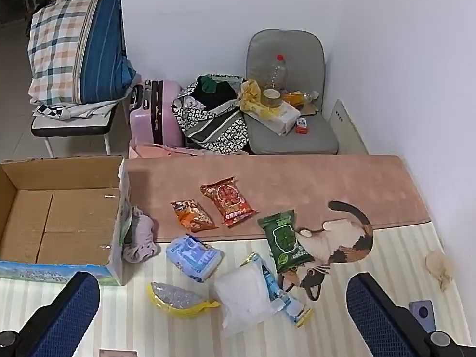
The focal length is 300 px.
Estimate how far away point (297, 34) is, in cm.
120.8
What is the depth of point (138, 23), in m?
1.153
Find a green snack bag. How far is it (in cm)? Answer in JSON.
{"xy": [287, 252], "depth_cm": 58.5}
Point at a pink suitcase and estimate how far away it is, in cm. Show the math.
Pixel: (151, 117)
Edges: (129, 113), (173, 113)
Size in pixels = 173 - 129 = 44 px
Real size ~ 19.0 cm
Distance = focal length * real size / size in pixels = 300 * 19.0 / 44 = 129.5 cm
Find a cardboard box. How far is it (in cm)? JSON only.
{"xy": [49, 219], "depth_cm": 61.6}
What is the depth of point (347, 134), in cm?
119.2
